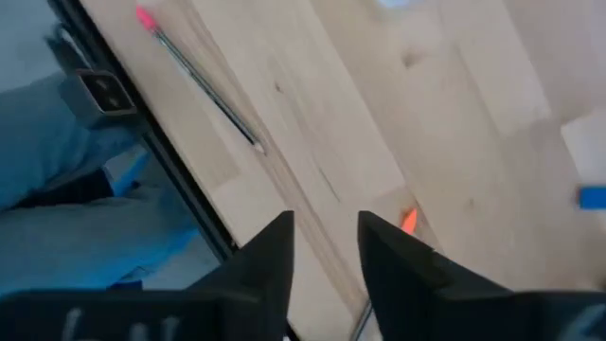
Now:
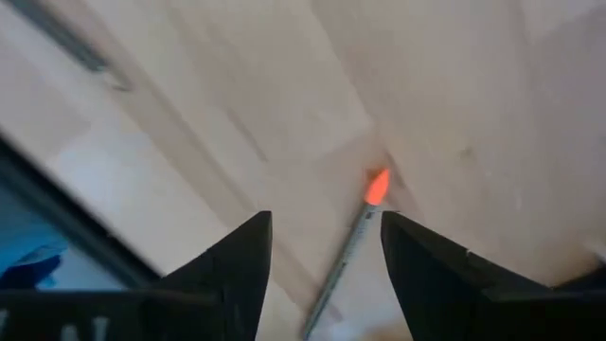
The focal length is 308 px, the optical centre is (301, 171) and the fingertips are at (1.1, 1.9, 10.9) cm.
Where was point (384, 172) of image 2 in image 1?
[413, 213]
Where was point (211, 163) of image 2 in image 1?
[306, 201]
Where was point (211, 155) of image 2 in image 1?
[306, 196]
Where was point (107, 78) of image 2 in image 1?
[258, 148]
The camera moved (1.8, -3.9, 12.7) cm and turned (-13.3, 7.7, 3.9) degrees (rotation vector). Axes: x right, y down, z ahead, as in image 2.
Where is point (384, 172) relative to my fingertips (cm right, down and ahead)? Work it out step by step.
Same point in image 1: (413, 213)
Lens distortion: small
Without the rotation = (413, 213) rotated by (13.3, -7.7, -3.9) degrees = (368, 135)
Disparity in y = 135 - 172 = -37 px
Pixels from centre = 135 - 171 = -36 px
Depth = (focal length × move down - pixels from centre × move ahead) / disparity = (308 × (-3.9) - (-36) × 12.7) / (-37) = (-1201.2 - (-457.2)) / (-37) = -744 / (-37) = 20.1 cm
Right of the camera = (x - centre x) × depth / focal length = (384 - 301) × 20.1 / 308 = 5.4 cm
Down from the camera = (y - centre y) × depth / focal length = (172 - 171) × 20.1 / 308 = 0.1 cm
From the fingertips = (right, down, depth) - fingertips = (5.4, 0.1, 20.1) - (1.1, 1.9, 10.9) = (4.3, -1.8, 9.2) cm
Between the fingers? no
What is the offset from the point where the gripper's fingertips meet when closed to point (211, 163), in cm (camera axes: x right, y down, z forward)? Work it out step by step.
Same point in image 1: (306, 201)
Lens distortion: small
Without the rotation = (306, 201) rotated by (13.3, -7.7, -3.9) degrees = (264, 130)
Disparity in x = 264 - 211 = 53 px
Pixels from centre = 264 - 301 = -37 px
Depth = (focal length × move right - pixels from centre × move ahead) / disparity = (308 × 1.8 - (-37) × 12.7) / 53 = (554.4 - (-469.9)) / 53 = 1024.3 / 53 = 19.3 cm
Right of the camera = (x - centre x) × depth / focal length = (211 - 301) × 19.3 / 308 = -5.6 cm
Down from the camera = (y - centre y) × depth / focal length = (163 - 171) × 19.3 / 308 = -0.5 cm
From the fingertips = (right, down, depth) - fingertips = (-5.6, -0.5, 19.3) - (1.1, 1.9, 10.9) = (-6.7, -2.4, 8.4) cm
Between the fingers? no
